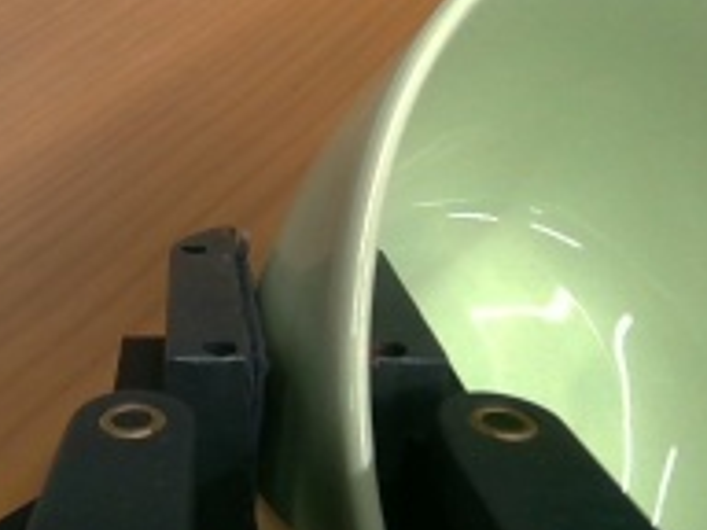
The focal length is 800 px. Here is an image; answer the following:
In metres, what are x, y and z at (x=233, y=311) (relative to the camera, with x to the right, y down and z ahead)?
(-0.014, 0.005, 0.089)

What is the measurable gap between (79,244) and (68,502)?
0.366 feet

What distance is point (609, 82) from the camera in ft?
0.508

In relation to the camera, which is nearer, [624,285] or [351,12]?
[624,285]

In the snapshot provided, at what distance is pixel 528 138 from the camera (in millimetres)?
170

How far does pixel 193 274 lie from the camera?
3.81 inches

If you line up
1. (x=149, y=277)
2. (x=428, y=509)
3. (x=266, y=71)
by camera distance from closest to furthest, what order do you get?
(x=428, y=509), (x=149, y=277), (x=266, y=71)

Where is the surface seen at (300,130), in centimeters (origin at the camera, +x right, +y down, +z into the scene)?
(-1.3, -3.2, 19.4)

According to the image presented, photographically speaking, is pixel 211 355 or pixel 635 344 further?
pixel 635 344

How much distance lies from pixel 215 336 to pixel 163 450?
19mm

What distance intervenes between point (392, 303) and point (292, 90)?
0.377ft

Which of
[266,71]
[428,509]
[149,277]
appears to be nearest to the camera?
[428,509]

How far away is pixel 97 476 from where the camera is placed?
0.206ft

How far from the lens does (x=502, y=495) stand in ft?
0.214

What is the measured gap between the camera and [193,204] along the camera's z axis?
0.177 meters

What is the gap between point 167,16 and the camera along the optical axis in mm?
187

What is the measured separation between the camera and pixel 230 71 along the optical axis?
0.623 ft

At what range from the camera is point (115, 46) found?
0.178 meters

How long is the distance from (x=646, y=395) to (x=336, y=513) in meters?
0.125

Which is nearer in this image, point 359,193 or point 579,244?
point 359,193

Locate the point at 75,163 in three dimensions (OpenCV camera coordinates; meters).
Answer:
(-0.061, -0.022, 0.167)

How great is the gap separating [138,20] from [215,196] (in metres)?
0.047

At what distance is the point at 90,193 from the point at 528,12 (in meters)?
0.094
